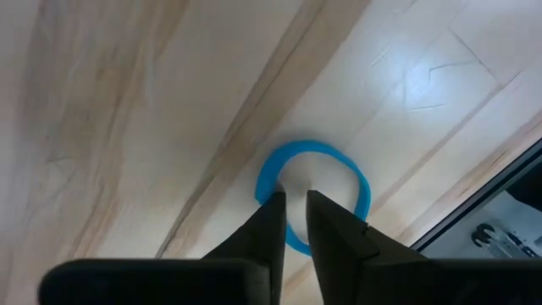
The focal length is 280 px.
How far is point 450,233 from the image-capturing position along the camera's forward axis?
16.5 cm

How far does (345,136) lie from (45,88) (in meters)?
0.082

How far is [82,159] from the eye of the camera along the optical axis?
71 millimetres

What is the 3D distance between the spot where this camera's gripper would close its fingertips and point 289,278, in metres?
0.058

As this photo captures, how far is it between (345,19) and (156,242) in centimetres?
9.5

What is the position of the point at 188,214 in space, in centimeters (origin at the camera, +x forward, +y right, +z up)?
(9.5, -2.9, -2.1)

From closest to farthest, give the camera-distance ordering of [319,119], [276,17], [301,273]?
[276,17] < [319,119] < [301,273]

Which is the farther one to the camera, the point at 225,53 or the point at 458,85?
the point at 458,85

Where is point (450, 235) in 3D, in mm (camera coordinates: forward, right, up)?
(166, 109, -49)

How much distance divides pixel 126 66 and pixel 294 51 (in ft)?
0.130

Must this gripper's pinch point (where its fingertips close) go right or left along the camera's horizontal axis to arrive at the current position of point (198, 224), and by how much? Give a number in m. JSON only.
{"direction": "left", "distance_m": 0.037}

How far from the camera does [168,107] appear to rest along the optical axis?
0.227 feet

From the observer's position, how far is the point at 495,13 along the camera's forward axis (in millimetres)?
81

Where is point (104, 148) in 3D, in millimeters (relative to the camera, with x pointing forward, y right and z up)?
(71, -44, 2)

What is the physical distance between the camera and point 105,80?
0.062 metres

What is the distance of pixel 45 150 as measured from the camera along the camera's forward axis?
0.068m

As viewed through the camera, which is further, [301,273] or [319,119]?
[301,273]

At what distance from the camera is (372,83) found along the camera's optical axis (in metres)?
0.081

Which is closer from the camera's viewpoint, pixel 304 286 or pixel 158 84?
pixel 158 84

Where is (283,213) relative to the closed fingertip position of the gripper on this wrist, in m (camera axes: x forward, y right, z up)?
(-0.024, -0.007, 0.001)

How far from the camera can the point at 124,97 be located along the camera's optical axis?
6.5cm

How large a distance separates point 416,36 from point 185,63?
0.064 m

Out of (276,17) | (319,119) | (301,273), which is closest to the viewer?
(276,17)

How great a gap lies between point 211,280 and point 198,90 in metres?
0.048

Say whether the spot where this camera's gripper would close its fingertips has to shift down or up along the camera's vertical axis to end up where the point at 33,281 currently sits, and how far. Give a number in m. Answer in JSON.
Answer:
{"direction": "down", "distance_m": 0.026}

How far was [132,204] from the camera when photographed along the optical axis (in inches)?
3.36
